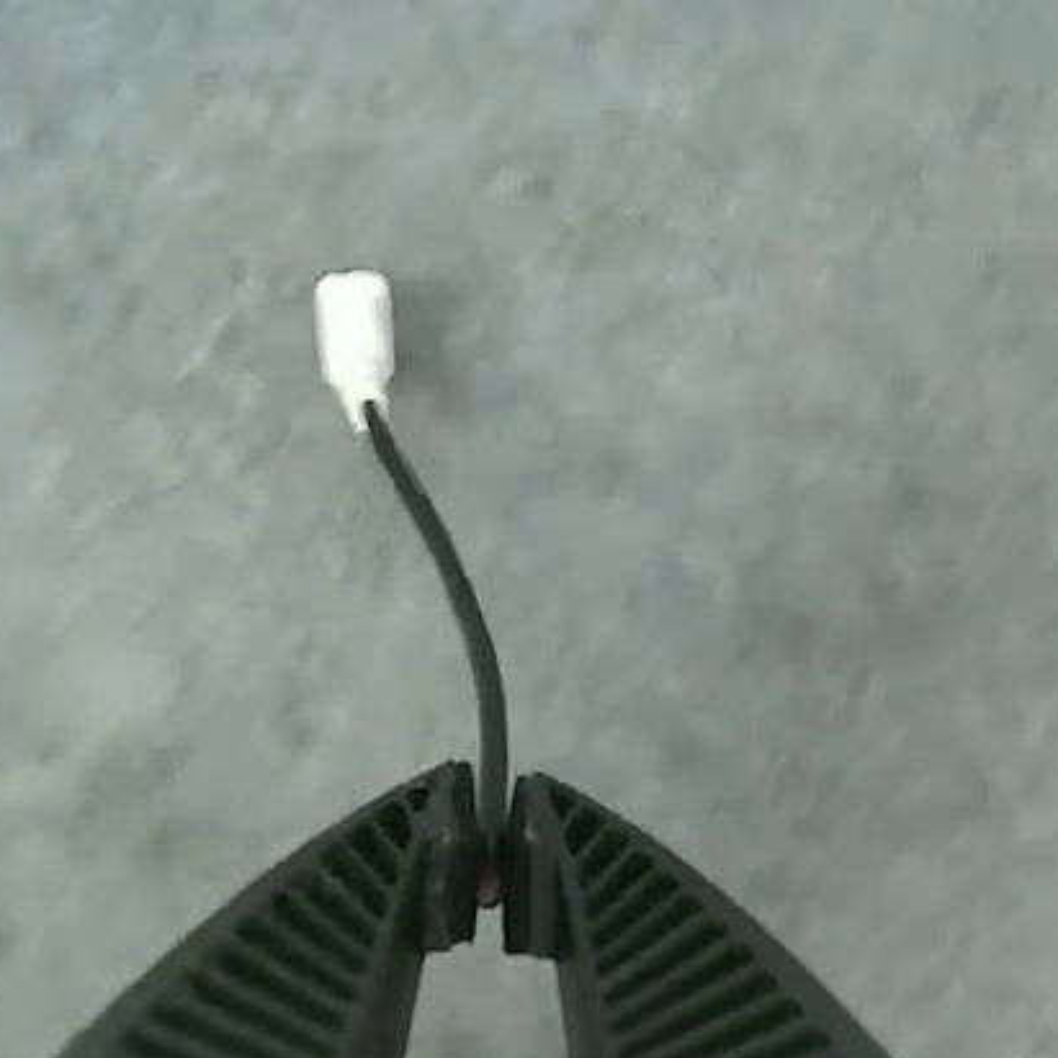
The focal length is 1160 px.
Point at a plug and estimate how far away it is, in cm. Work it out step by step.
Location: (353, 338)
Edges: (318, 353), (393, 349)
Size in the image = sqrt((393 - 318)**2 + (353 - 349)**2) = 75 px
True size ~ 1.6 cm
Distance from the camera = focal length * true size / size in the image = 1160 * 1.6 / 75 = 24.7 cm
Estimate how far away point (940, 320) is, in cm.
30.9
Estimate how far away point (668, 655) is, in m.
0.293
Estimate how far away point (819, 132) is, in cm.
29.6
